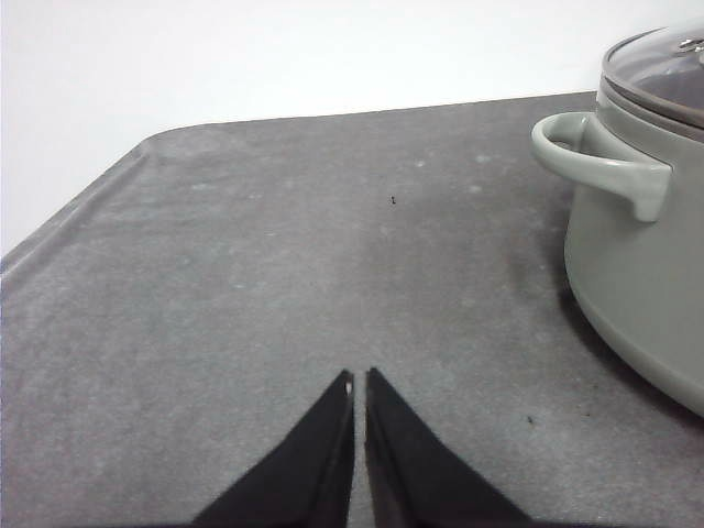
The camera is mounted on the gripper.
(1) distance from camera to the steamer at column 638, row 276?
Options: 35.3 cm | 22.2 cm
Solution: 22.2 cm
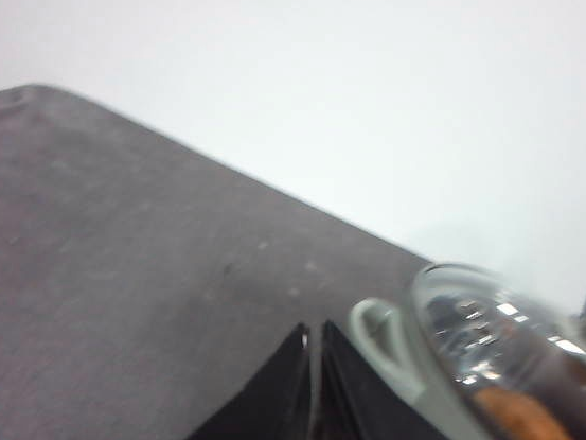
(2) distance from camera to the surface at column 576, row 115?
Options: 33.2 cm | 71.6 cm
Solution: 71.6 cm
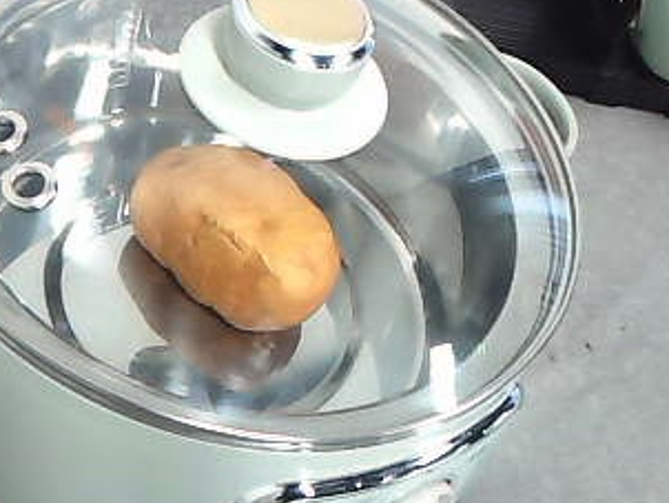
(3) distance from camera to the orange-brown potato at column 235, row 238?
Options: 38.1 cm | 19.8 cm
Solution: 38.1 cm
